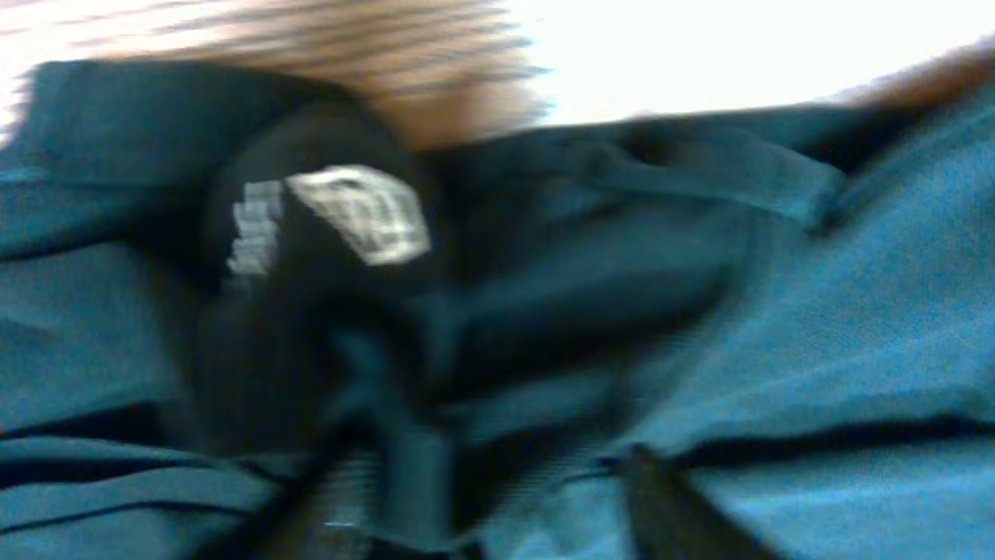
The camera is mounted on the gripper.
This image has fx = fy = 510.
How far apart sideways are the gripper tips and the cloth at (720, 287), and in what direction? Measure in cm.

right: 6.7 cm

How far in the gripper's pointing direction does the cloth at (720, 287) lie beyond the fingertips? Measure in cm.

6.5 cm

wrist cam: the cloth at (720, 287) above or below the jaws' center line, how far
Measure in cm.

up: 0.4 cm

